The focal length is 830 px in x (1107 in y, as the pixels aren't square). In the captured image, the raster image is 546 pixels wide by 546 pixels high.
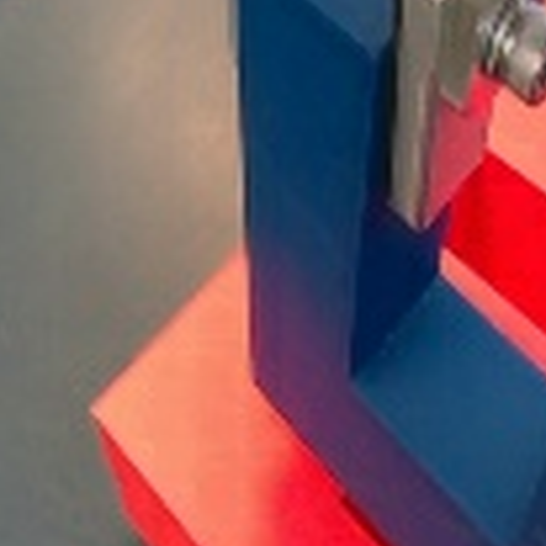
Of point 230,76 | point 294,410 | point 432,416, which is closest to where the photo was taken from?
point 432,416

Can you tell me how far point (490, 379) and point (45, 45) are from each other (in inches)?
10.67

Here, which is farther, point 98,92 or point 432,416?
point 98,92

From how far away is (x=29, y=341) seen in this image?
30.6 centimetres

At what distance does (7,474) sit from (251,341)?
0.403ft

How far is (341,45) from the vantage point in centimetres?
12.8

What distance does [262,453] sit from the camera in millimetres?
218

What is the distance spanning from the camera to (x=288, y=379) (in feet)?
0.642

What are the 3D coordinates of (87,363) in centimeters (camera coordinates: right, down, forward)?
(-6.6, 2.4, 30.0)

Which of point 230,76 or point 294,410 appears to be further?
point 230,76

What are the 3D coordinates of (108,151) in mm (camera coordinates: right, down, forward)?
(-68, -38, 348)

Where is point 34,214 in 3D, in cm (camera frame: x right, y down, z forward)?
(-9.5, -1.8, 33.5)

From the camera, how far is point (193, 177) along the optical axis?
33.9 centimetres

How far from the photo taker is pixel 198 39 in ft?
1.242

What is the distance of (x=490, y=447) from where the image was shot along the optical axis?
0.172 meters

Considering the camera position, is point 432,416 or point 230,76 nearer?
point 432,416

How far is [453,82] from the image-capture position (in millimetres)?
120

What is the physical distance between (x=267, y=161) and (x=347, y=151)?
0.025 meters

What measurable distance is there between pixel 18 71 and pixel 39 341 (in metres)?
0.114

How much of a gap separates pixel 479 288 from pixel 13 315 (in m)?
0.173

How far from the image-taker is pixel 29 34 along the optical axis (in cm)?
38.6

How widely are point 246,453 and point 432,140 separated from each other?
0.108m

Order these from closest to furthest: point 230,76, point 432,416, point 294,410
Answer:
point 432,416, point 294,410, point 230,76
